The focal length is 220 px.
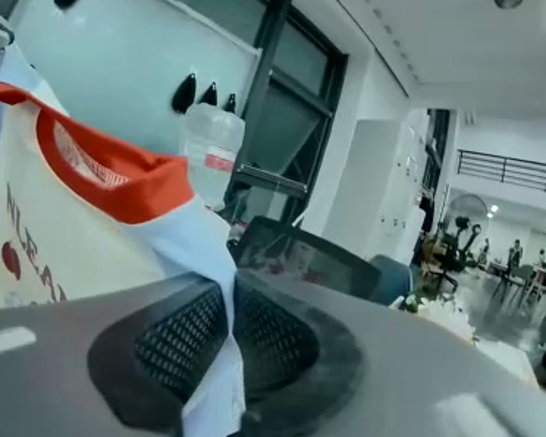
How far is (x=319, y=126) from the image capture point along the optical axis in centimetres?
203.7

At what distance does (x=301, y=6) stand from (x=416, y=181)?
1.93 m

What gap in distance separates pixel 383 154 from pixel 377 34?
1238mm

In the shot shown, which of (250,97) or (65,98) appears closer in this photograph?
(65,98)

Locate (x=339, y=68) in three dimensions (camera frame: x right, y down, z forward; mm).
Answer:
(751, -1488, 1930)

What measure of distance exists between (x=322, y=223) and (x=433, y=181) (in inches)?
175.00

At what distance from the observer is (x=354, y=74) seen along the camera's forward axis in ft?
6.05

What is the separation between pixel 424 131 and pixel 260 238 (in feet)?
12.66

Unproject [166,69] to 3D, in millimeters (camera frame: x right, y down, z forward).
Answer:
(-638, -892, 1041)

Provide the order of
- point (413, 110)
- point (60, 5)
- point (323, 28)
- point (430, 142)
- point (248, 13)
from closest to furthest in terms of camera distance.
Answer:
point (60, 5) → point (248, 13) → point (323, 28) → point (413, 110) → point (430, 142)

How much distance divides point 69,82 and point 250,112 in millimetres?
1171

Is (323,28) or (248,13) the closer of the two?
(248,13)

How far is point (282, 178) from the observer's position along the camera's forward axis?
1.88 metres

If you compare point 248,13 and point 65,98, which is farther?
point 248,13

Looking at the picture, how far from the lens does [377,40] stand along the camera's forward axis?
1665mm

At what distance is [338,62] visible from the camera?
1927 mm

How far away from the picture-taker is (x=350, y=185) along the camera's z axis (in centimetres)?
186.7

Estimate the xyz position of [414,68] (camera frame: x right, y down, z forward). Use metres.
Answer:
(1.785, -1.645, 2.087)

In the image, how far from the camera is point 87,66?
2.470 feet

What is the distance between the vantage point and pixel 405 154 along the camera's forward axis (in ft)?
5.65

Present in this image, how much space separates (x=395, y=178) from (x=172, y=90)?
176.8cm

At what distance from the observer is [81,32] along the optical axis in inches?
25.21

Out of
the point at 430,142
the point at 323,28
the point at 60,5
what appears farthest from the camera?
the point at 430,142
